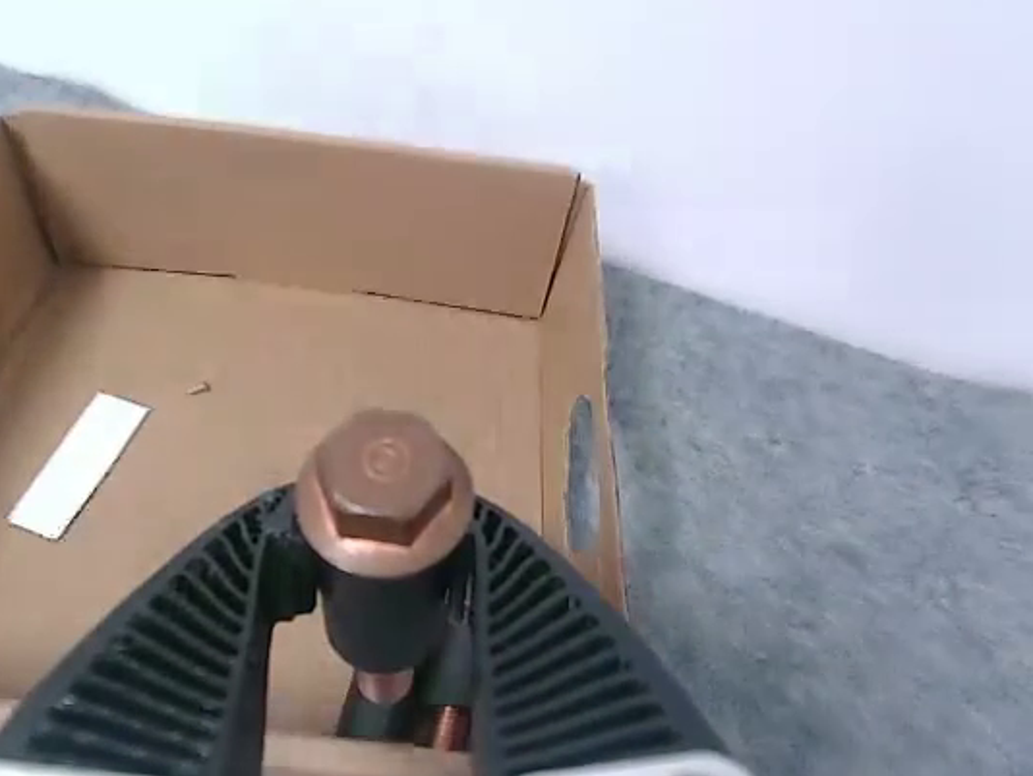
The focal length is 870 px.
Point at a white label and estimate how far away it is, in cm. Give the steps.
Location: (84, 467)
Endpoints: (31, 532), (124, 400)
Span in the image = sqrt((124 - 31)^2 + (532 - 400)^2) = 161 px
True span: about 5.1 cm
Distance from the camera = focal length * true span / span in the image = 870 * 5.1 / 161 = 27.6 cm
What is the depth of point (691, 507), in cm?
28.8
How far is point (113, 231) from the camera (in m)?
0.312
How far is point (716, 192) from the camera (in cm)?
32.7
